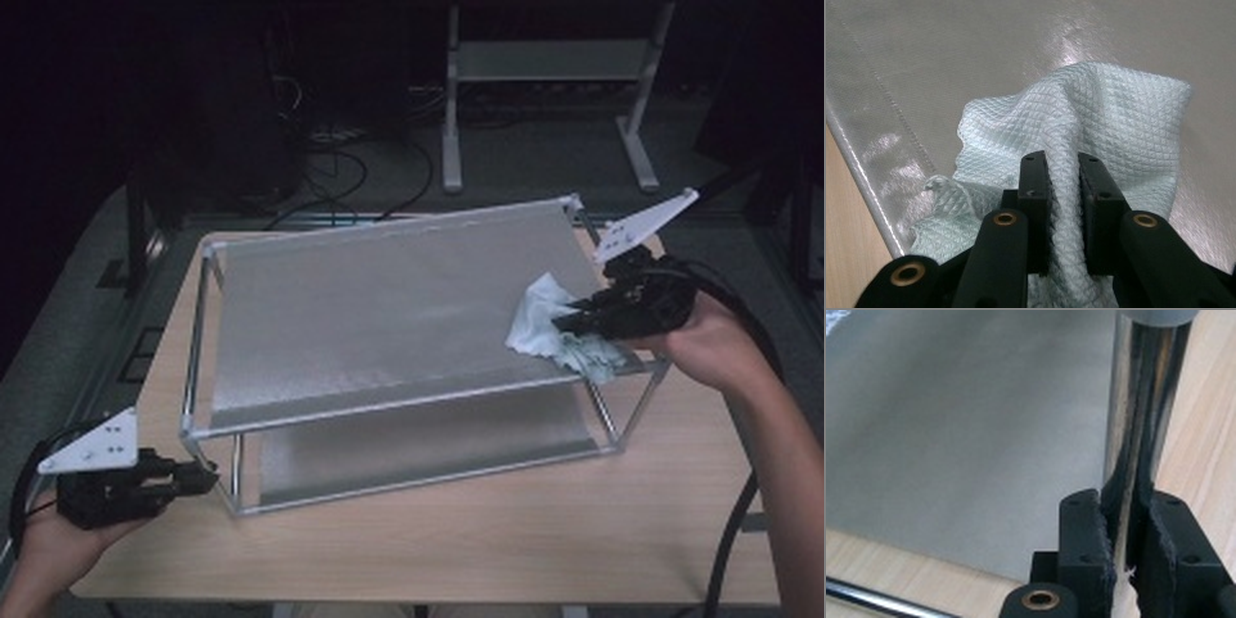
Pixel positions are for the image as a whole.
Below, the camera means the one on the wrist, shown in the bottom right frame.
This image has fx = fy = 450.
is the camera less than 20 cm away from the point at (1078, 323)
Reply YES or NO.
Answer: NO
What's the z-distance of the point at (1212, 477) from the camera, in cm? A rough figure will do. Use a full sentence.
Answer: Relative to the camera, the point at (1212, 477) sits at a depth of 25 cm.
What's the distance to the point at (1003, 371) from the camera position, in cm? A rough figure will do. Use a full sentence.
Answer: The camera sees the point at (1003, 371) at a depth of 31 cm.
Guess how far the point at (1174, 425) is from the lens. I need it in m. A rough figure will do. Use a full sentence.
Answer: Looking through the camera, the point at (1174, 425) is about 0.27 m away.
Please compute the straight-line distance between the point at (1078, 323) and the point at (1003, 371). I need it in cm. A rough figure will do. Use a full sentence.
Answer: A straight line from the point at (1078, 323) to the point at (1003, 371) would be 7 cm long.
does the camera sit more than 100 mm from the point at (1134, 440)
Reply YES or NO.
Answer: NO
